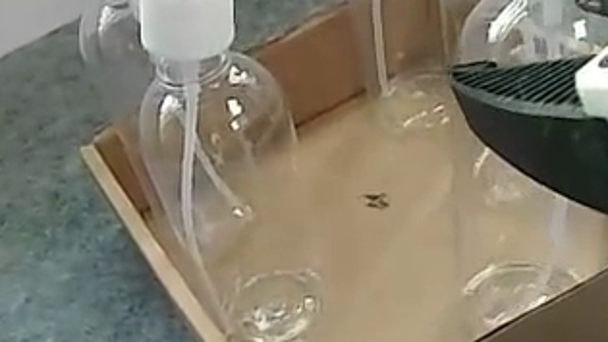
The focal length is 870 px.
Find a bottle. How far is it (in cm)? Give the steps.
Position in the image: (217, 136)
Edge pixels: (142, 121), (276, 84)
Apparent size = √((276 - 142)² + (121 - 84)²) = 139 px
Physical size ≈ 3.7 cm
Distance = focal length · physical size / apparent size = 870 · 3.7 / 139 = 23.2 cm
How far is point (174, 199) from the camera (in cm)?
24.8
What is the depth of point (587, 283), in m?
0.222
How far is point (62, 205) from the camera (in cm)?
35.8
